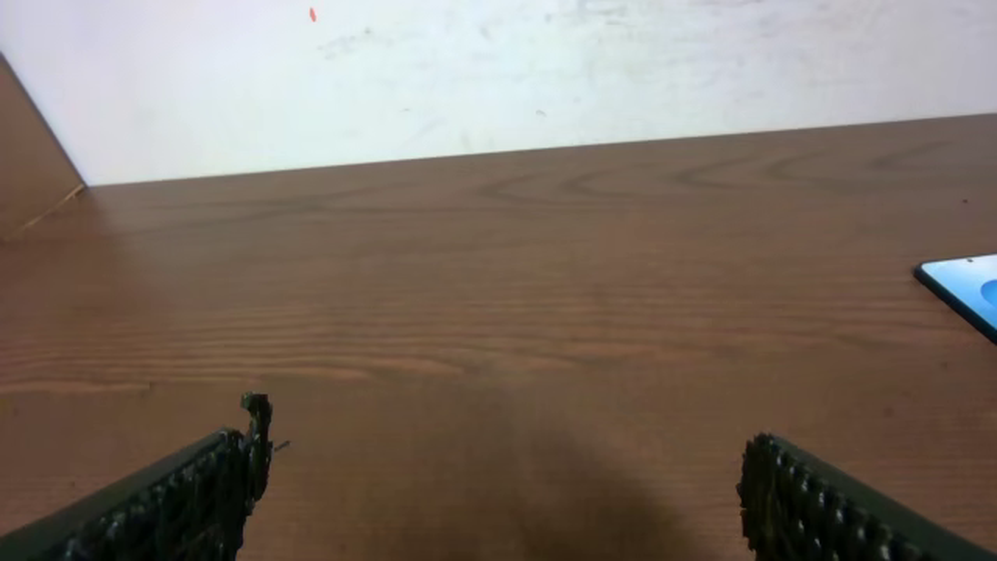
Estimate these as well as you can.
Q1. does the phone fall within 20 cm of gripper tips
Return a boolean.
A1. false

